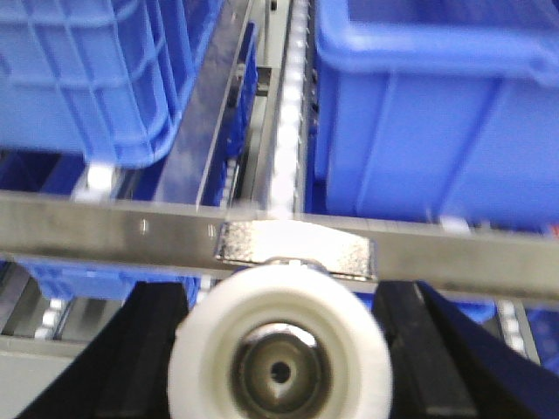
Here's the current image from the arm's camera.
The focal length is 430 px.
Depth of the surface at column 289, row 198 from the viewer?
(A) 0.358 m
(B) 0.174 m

A

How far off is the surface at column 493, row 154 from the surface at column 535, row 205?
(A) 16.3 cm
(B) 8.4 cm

B

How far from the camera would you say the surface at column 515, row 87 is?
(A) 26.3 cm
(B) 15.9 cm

A

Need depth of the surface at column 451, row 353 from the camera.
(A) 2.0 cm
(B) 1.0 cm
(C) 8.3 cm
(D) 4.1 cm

C

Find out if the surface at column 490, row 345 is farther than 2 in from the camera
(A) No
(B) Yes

B

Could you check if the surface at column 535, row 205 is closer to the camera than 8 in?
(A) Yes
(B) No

B

